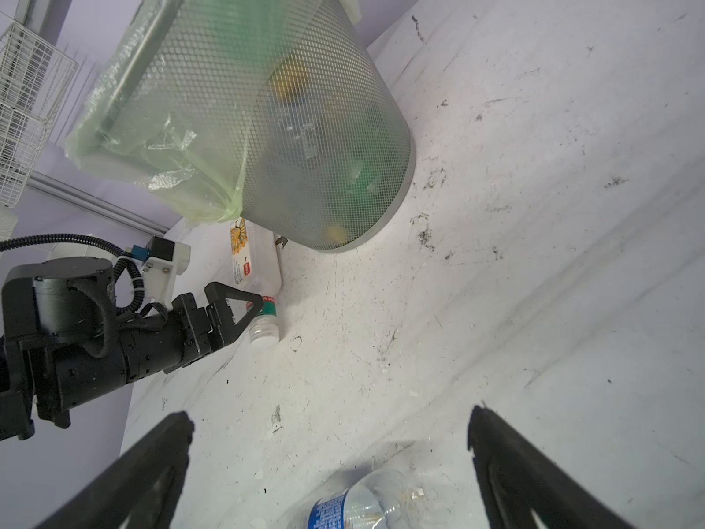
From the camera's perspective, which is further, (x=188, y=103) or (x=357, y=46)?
(x=357, y=46)

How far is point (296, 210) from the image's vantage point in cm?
30.7

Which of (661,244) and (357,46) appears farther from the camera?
(357,46)

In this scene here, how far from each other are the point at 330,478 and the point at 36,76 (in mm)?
768

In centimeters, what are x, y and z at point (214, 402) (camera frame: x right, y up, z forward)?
(-22.5, -20.8, 46.7)

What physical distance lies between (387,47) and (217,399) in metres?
0.600

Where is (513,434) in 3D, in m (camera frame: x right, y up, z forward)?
(0.043, -0.043, 0.086)

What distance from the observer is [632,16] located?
28.7cm

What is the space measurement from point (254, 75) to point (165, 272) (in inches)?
9.69

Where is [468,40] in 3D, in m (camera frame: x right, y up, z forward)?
(0.146, 0.268, 0.390)

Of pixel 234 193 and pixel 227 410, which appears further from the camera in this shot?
pixel 227 410

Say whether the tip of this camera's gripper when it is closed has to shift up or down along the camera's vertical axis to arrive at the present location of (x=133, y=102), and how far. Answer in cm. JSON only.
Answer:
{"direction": "up", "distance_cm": 14.0}

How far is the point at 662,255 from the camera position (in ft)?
0.748

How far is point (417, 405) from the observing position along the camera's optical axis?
28.9 centimetres

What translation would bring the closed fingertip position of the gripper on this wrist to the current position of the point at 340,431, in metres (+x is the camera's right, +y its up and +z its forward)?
(-0.006, -0.120, 0.230)

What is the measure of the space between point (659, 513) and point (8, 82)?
0.944 meters

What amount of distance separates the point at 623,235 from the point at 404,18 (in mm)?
441

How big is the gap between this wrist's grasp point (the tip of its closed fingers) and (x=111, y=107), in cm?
20.5

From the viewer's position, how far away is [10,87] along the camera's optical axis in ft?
1.550

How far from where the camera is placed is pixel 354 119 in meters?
0.283

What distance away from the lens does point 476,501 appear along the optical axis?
0.243m

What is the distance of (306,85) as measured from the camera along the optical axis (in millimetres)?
231

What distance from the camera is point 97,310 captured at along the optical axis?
24.1cm

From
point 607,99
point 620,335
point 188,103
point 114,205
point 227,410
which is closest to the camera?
point 188,103

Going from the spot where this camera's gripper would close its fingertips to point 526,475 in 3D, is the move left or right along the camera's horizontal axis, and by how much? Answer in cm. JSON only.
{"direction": "right", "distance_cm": 4.8}

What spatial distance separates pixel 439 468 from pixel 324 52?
1.102ft

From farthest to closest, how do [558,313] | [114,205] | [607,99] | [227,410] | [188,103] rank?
1. [114,205]
2. [227,410]
3. [607,99]
4. [558,313]
5. [188,103]
